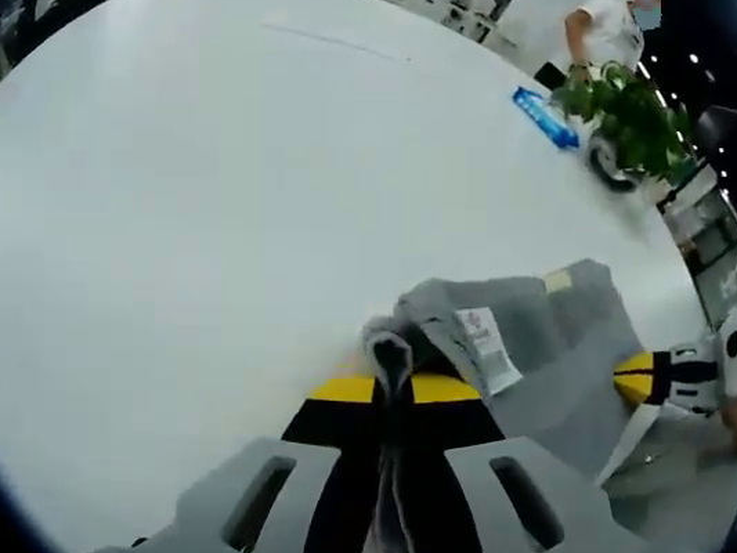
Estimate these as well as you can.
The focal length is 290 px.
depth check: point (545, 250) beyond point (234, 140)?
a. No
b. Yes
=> b. Yes
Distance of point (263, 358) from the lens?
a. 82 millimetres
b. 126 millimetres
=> b. 126 millimetres
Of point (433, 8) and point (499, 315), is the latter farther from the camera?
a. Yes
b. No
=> b. No
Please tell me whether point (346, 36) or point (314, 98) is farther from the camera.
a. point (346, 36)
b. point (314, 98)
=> a. point (346, 36)
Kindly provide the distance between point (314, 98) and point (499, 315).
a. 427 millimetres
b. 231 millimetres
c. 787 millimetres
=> b. 231 millimetres
